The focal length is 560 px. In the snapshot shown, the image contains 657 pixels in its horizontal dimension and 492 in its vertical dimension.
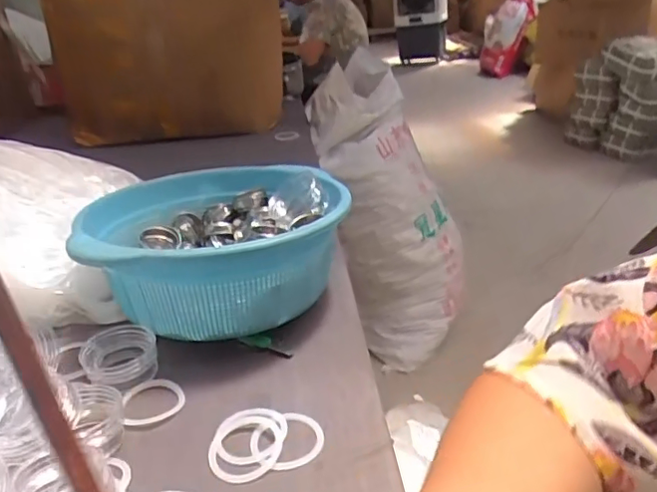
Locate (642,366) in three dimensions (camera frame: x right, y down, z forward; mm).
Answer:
(139, 53, 251)

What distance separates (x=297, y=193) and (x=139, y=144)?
2.702ft

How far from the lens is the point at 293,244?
1.645 ft

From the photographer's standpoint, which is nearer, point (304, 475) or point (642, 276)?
point (642, 276)

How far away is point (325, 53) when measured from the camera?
239.9 cm

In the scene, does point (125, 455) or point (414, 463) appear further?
point (414, 463)

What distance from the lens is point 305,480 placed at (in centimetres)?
40.3

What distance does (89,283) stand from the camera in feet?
1.962

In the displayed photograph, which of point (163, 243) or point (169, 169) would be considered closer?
point (163, 243)

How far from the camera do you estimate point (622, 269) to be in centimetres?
28.0

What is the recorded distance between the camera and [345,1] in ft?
7.764

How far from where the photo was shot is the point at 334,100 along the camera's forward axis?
1414 mm

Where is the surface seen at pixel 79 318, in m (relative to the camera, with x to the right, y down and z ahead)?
(-0.272, 0.079, 0.602)

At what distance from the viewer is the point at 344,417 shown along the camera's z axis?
466 millimetres

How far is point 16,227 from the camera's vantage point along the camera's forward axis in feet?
1.933

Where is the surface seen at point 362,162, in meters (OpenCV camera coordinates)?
(0.086, -0.213, 1.428)

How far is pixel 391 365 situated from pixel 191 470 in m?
1.229

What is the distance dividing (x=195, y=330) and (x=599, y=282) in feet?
1.203

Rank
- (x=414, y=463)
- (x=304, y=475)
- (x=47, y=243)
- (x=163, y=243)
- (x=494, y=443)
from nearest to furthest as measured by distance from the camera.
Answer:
(x=494, y=443), (x=304, y=475), (x=47, y=243), (x=163, y=243), (x=414, y=463)

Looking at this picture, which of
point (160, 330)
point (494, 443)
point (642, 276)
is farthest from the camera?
point (160, 330)

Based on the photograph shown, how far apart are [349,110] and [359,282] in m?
0.485

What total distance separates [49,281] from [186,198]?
199 mm

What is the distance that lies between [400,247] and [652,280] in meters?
1.250
